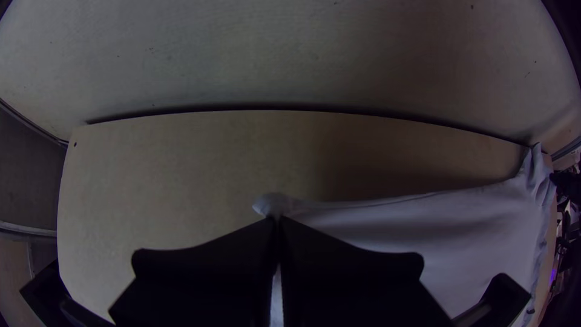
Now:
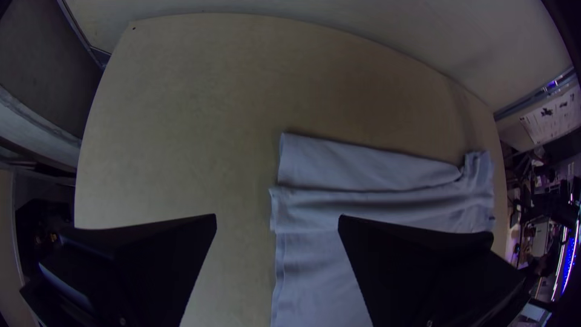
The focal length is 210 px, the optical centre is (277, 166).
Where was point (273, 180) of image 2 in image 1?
out of view
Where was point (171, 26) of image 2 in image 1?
[108, 146]
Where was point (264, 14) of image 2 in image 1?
[253, 95]
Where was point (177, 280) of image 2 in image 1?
on the gripper
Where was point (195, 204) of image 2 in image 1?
out of view
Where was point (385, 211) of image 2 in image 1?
out of view
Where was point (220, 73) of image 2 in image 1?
hidden
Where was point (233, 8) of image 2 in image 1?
[195, 92]
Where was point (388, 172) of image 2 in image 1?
out of view
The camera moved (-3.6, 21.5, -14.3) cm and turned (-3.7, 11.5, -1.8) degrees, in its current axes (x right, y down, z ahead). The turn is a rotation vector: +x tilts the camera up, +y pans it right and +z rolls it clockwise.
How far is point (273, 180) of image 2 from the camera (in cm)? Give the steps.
Match in image 1: out of view, so can't triangulate
Estimated depth ≈ 26.2 cm
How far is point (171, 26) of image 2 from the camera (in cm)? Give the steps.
Match in image 1: (108, 146)
Lens distortion: too large to triangulate
Estimated depth ≈ 28.4 cm
